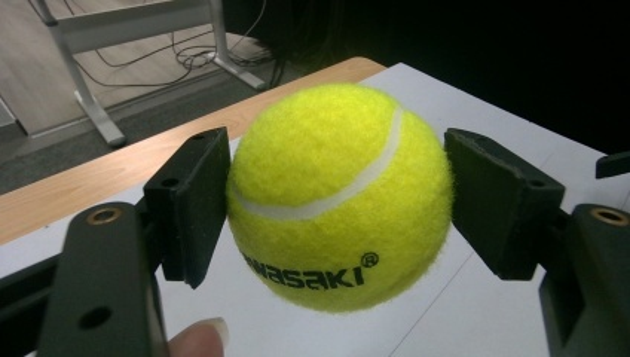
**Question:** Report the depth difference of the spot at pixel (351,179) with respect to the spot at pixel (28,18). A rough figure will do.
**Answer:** Depth difference is -2.33 metres.

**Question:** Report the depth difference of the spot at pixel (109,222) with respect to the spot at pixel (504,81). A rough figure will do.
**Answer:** Depth difference is -1.05 metres.

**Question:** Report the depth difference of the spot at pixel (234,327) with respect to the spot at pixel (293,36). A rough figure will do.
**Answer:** Depth difference is -1.59 metres.

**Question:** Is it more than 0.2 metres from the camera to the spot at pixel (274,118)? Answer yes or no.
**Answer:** No.

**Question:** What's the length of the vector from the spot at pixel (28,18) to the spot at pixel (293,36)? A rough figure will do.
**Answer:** Close to 2.12 metres.

